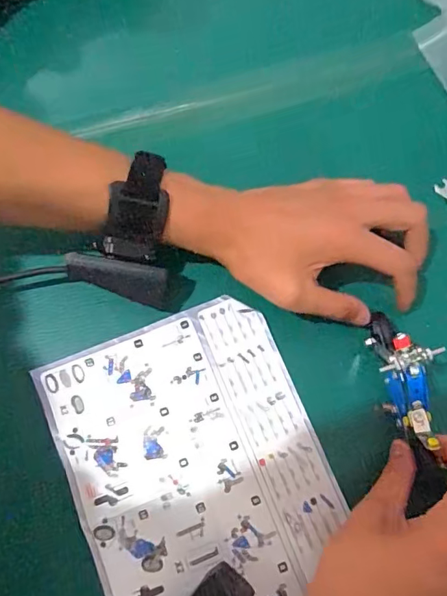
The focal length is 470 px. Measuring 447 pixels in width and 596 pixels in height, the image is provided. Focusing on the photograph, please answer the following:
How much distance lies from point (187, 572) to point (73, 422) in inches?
5.01

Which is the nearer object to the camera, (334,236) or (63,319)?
(334,236)

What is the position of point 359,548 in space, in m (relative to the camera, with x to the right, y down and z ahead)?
(0.075, 0.140, 0.243)

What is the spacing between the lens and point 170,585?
292 mm

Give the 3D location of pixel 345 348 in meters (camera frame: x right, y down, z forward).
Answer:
(0.092, 0.041, 0.343)

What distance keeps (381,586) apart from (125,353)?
220 millimetres

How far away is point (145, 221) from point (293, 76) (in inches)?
8.53

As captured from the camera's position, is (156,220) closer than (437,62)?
Yes

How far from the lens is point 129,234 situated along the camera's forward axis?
0.316 metres

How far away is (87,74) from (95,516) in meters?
0.372

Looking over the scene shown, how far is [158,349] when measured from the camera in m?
0.342

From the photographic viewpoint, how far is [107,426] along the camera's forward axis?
32.5cm

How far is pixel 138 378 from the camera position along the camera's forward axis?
0.336 meters

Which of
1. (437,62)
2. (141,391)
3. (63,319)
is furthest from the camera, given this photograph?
(437,62)

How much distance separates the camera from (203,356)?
1.114 feet

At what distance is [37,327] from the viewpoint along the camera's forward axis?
36.6 cm

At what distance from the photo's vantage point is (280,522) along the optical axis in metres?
0.301

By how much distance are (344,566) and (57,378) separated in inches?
8.85

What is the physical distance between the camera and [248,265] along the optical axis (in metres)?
0.321

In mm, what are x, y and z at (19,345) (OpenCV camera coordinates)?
(-155, 40, 366)

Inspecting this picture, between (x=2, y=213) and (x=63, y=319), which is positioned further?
(x=63, y=319)

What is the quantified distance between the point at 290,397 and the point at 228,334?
0.213 feet

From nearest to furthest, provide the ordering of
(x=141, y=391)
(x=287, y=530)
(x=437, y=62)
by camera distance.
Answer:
(x=287, y=530) → (x=141, y=391) → (x=437, y=62)
